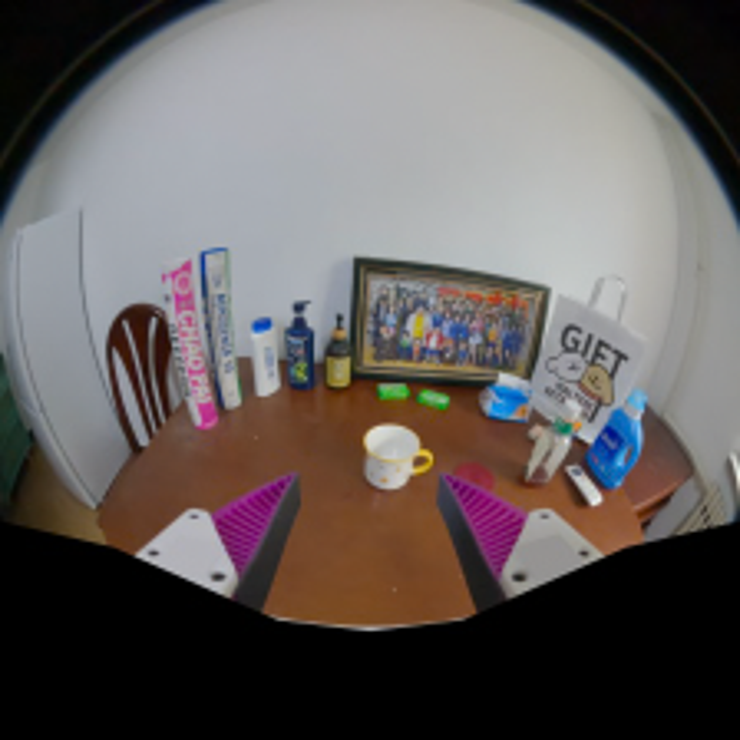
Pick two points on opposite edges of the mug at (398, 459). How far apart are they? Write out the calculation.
Actual size ≈ 11.3 cm
Endpoints: (398, 427), (398, 487)
Apparent size = 487 − 427 = 60 px
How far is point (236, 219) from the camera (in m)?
0.697
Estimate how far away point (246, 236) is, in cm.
72.3
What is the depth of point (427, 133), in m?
0.599
